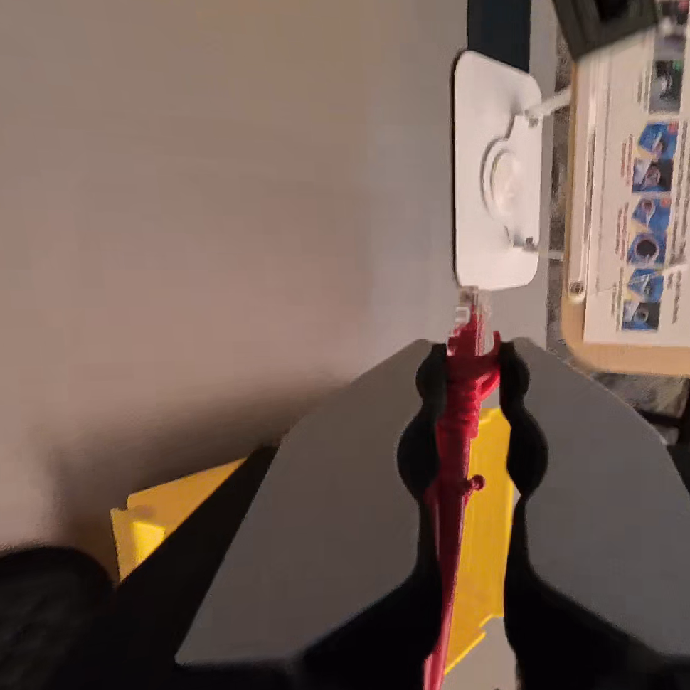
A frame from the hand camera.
How much distance separates the camera from the spot at 414,624?
=> About 7.0 centimeters
What is the depth value of the spot at 530,104?
=> About 62.3 centimeters
Depth estimate for the spot at 334,158, please.
=> About 45.9 centimeters
Tell me the distance between the camera and the table at 128,104.
=> About 36.0 centimeters
i need the depth for the white mount at 491,178
=> About 58.1 centimeters
camera to the spot at 399,520 longer than camera to the spot at 183,308? Return a boolean.
=> False
From where this photo was taken, how far away is the spot at 343,316?
=> About 48.0 centimeters
Does the spot at 652,45 lie beyond 20 centimeters of the camera? Return a boolean.
=> True
